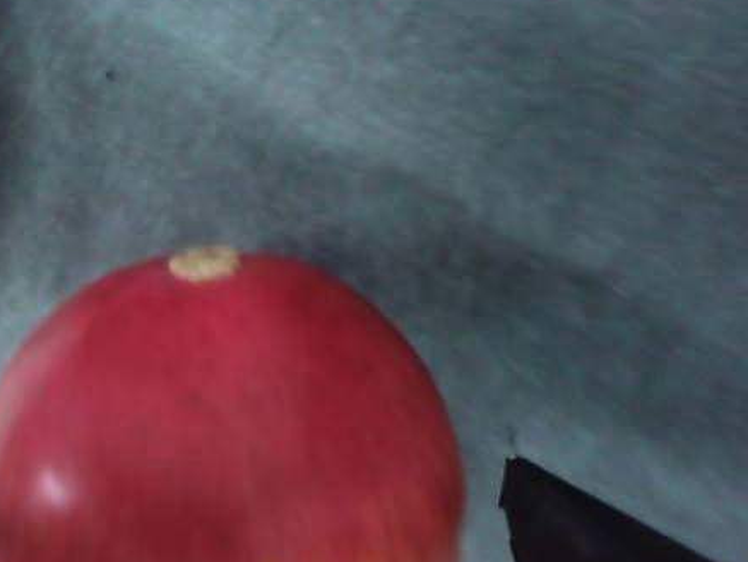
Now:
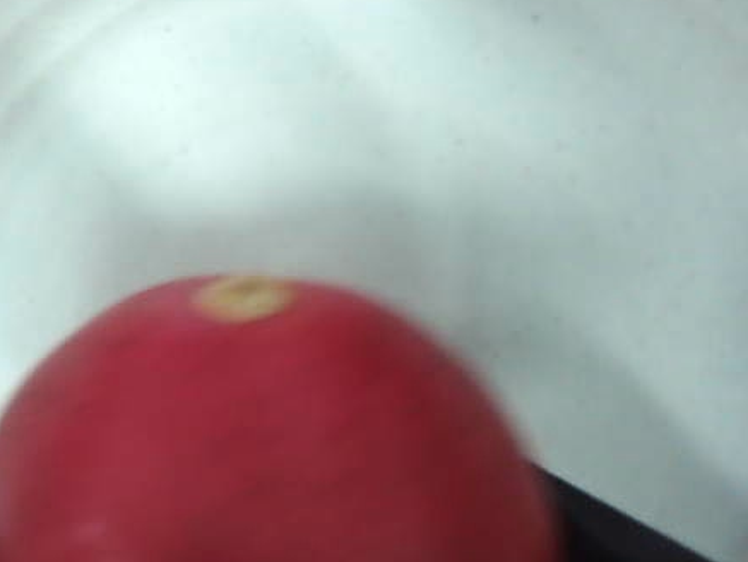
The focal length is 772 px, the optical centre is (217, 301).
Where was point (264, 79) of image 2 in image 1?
out of view
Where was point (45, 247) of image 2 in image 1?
out of view
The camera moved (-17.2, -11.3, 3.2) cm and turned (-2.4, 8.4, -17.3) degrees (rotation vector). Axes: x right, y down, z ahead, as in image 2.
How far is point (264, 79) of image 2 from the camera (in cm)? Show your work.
In image 1: out of view, so can't triangulate
Depth ≈ 13.4 cm
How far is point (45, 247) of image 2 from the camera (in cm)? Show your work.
In image 1: out of view, so can't triangulate
Depth ≈ 14.6 cm
